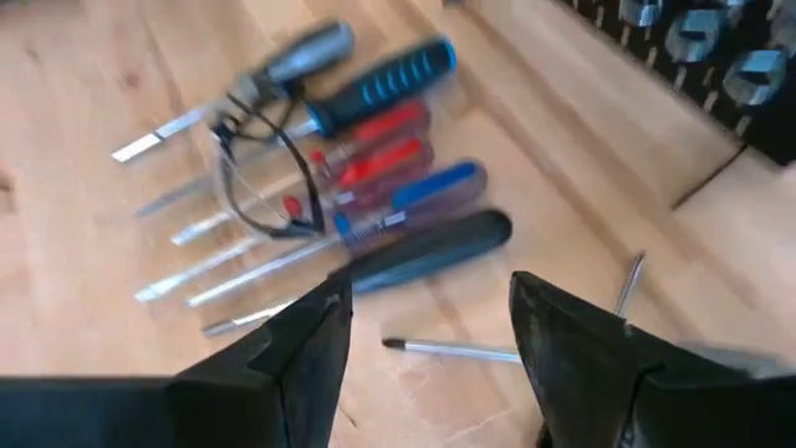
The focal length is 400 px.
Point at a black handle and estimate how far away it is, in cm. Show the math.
Position in the image: (411, 72)
Edges: (316, 121), (453, 51)
Apparent span = √((453 − 316)² + (121 − 51)²) = 154 px
Real span ≈ 11.8 cm
Depth = focal length × real span / apparent span = 400 × 11.8 / 154 = 30.6 cm
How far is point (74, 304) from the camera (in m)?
0.258
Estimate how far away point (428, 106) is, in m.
0.322
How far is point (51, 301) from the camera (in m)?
0.259
